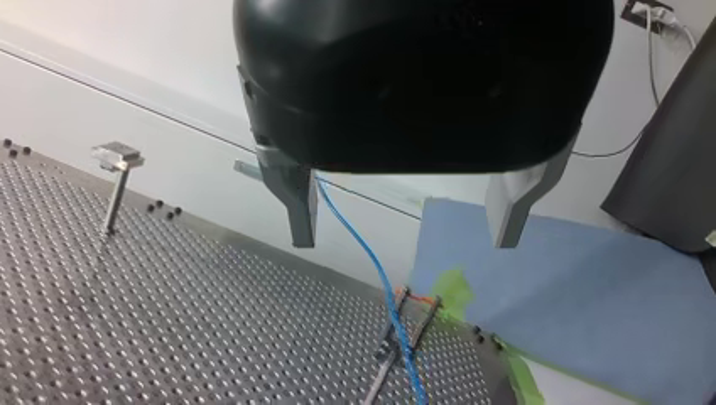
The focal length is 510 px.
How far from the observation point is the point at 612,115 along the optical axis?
53.09 inches

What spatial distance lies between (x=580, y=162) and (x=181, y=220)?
106.5cm

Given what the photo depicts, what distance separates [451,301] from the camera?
0.840 m

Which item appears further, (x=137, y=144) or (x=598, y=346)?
(x=137, y=144)

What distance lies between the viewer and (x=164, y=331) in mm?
497

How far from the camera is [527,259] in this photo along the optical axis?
1.140 meters

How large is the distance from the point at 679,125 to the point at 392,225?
0.747 metres

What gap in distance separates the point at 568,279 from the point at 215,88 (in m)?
1.021

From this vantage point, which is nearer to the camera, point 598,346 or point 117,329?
point 117,329

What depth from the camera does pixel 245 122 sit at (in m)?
1.385

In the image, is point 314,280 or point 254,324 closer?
point 254,324

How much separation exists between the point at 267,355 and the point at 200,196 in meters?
0.807

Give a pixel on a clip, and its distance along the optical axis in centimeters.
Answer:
[424,323], 39.2 centimeters

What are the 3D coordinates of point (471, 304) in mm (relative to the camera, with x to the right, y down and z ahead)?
(216, 172, 1028)

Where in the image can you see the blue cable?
[377, 262]

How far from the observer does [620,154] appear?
1374 mm

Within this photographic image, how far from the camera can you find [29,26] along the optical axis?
53.93 inches

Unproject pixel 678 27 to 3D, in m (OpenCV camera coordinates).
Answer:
(0.790, -0.480, 1.291)

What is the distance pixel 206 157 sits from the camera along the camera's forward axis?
1229mm
